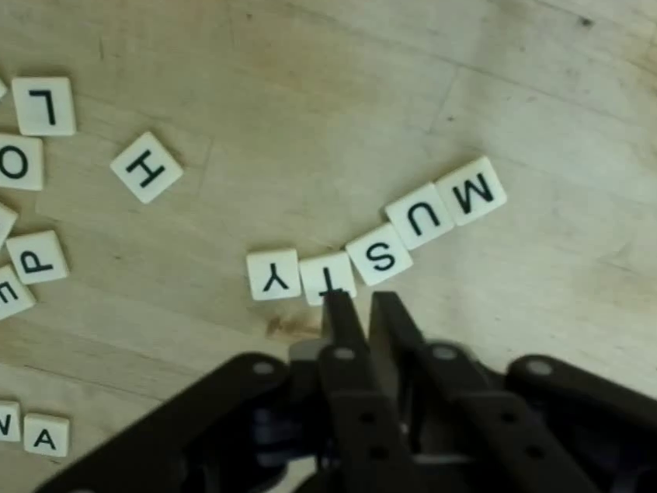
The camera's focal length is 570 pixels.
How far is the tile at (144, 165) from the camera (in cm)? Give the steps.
True size ≈ 1.9 cm
Edges: (128, 147), (165, 190)
Apparent size = √((165 - 128)² + (190 - 147)²) = 57 px
Distance = focal length · true size / apparent size = 570 · 1.9 / 57 = 19.0 cm
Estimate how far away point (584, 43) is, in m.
0.177
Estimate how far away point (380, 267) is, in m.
0.207
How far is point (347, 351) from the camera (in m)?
0.127
